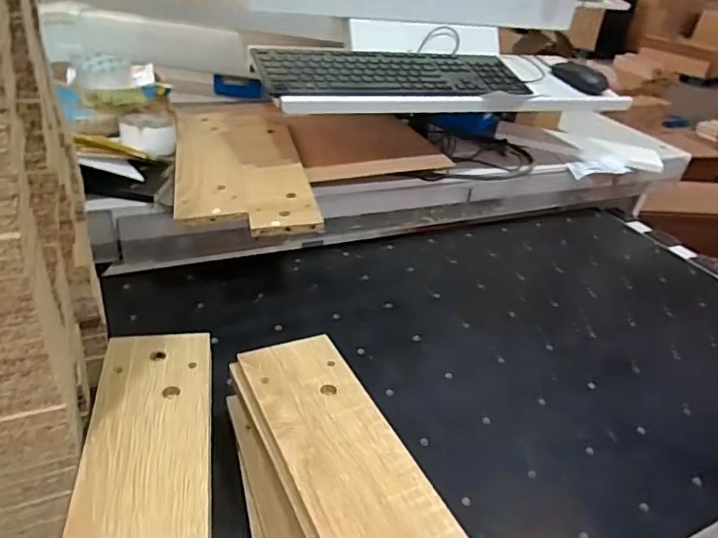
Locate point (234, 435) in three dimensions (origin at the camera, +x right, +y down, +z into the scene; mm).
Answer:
(-118, 158, 518)

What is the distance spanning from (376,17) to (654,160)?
1.971ft

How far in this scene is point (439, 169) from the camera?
87.4 centimetres

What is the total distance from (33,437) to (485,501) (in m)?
0.394

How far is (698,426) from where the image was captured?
0.647 m

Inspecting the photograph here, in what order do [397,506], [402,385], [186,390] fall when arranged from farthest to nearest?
[402,385], [186,390], [397,506]

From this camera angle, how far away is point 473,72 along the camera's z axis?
2.840 ft

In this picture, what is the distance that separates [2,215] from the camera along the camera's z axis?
1.014 ft

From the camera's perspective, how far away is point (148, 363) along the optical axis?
1.603ft

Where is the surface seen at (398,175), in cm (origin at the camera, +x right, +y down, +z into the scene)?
(6.2, -14.5, 84.6)

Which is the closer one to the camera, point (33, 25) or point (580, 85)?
point (33, 25)

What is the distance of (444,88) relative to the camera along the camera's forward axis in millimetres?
817

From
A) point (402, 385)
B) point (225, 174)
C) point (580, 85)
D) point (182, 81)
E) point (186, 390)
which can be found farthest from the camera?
point (182, 81)

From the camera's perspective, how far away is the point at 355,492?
1.290 ft

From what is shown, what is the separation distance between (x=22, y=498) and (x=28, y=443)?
0.054 metres

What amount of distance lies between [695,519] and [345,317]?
0.442 m

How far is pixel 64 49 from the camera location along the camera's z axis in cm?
99.5

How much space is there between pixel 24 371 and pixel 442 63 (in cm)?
73.9

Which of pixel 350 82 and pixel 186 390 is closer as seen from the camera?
pixel 186 390

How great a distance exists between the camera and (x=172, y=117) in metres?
0.885

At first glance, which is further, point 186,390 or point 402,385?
point 402,385

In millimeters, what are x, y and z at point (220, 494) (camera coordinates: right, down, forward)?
(-119, 194, 470)

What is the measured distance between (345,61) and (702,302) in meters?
0.675
